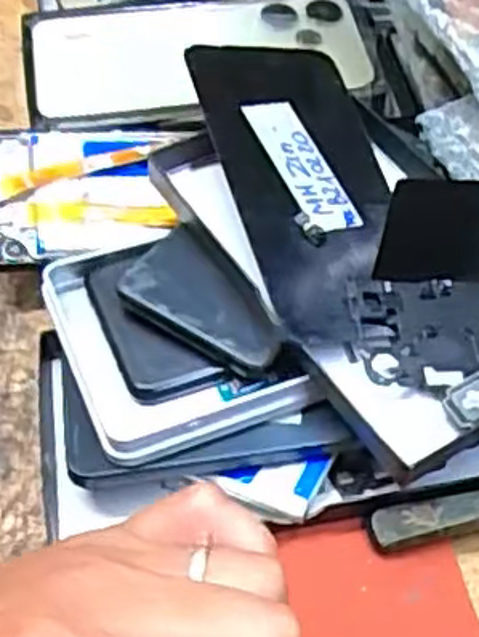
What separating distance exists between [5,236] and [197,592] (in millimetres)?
223

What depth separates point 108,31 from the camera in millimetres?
485

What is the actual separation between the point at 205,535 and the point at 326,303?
0.123 meters

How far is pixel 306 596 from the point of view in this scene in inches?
13.18

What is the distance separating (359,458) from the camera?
0.368 metres

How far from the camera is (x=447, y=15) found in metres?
0.377

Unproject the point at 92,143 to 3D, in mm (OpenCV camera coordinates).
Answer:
(-67, -81, 441)

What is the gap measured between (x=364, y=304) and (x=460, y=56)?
0.359 ft

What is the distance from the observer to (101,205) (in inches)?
16.59

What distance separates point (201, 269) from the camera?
378mm

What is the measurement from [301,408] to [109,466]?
7.5 cm

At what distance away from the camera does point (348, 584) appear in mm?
338

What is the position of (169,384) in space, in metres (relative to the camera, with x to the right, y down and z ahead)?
(-0.026, 0.026, 0.363)

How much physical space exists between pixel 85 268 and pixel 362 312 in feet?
0.396

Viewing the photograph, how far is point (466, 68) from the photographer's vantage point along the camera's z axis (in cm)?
37.0

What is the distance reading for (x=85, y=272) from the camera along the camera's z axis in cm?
39.9

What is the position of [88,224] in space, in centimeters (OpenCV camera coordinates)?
(-6.5, -4.1, 42.2)
